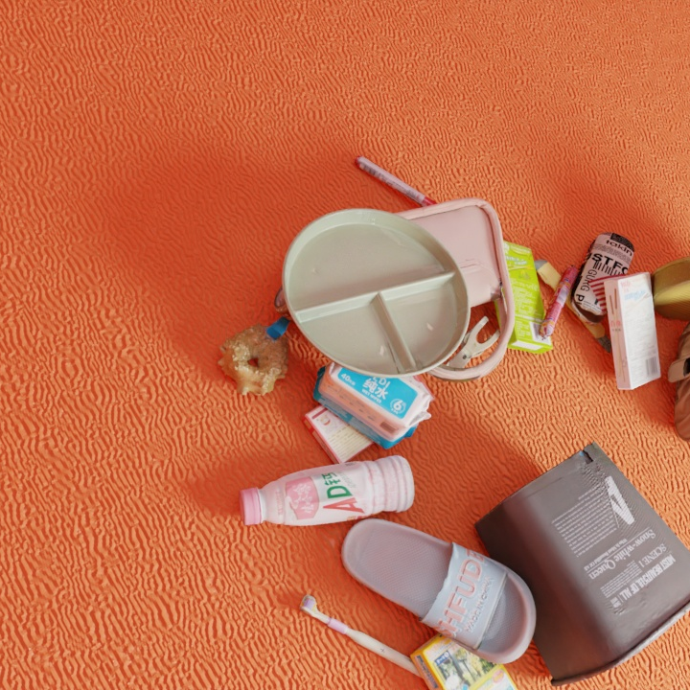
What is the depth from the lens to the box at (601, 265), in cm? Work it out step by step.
Edges: (621, 235), (584, 316)
Physical span across the line of sight ~ 13.1 cm
Span in the image = sqrt((621 - 584)**2 + (316 - 235)**2) = 89 px
Focal length ~ 880 px
Depth = focal length * physical span / span in the image = 880 * 13.1 / 89 = 129.5 cm
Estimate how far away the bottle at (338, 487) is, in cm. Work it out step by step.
Edges: (241, 509), (413, 480)
Physical span across the line of sight ~ 20.4 cm
Span in the image = sqrt((413 - 241)**2 + (509 - 480)**2) = 174 px
Depth = focal length * physical span / span in the image = 880 * 20.4 / 174 = 103.2 cm
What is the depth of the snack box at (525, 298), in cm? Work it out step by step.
Edges: (525, 247), (530, 352)
Physical span across the line of sight ~ 14.7 cm
Span in the image = sqrt((530 - 525)**2 + (352 - 247)**2) = 105 px
Depth = focal length * physical span / span in the image = 880 * 14.7 / 105 = 123.2 cm
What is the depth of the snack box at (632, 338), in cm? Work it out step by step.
Edges: (626, 276), (640, 386)
Physical span across the line of sight ~ 15.9 cm
Span in the image = sqrt((640 - 626)**2 + (386 - 276)**2) = 111 px
Depth = focal length * physical span / span in the image = 880 * 15.9 / 111 = 126.1 cm
